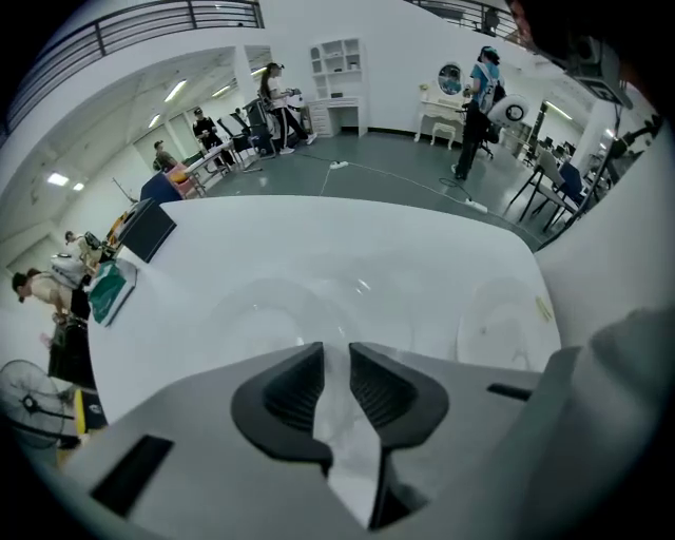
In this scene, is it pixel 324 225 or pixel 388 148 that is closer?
pixel 324 225

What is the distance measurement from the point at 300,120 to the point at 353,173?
91.14 inches

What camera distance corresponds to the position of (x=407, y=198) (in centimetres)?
140.0

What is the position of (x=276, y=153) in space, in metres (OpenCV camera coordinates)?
(-1.099, -2.167, 2.557)

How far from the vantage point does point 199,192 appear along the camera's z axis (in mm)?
2426

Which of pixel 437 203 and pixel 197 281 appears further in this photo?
pixel 437 203

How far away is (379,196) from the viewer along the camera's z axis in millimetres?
1460

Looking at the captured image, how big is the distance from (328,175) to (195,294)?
1986 mm

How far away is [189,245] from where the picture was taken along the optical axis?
24.5 centimetres

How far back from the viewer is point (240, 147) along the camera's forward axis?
188.3cm

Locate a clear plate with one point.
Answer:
(264, 313)

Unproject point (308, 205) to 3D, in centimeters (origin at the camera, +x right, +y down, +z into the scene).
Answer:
(-4.2, -9.9, 24.4)

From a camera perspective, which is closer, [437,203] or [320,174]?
[437,203]

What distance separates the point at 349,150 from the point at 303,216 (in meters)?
2.671

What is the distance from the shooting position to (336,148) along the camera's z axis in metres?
2.302

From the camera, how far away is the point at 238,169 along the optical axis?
2.515m

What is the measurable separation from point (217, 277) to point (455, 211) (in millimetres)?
1758

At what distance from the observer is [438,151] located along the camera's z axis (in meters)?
2.008
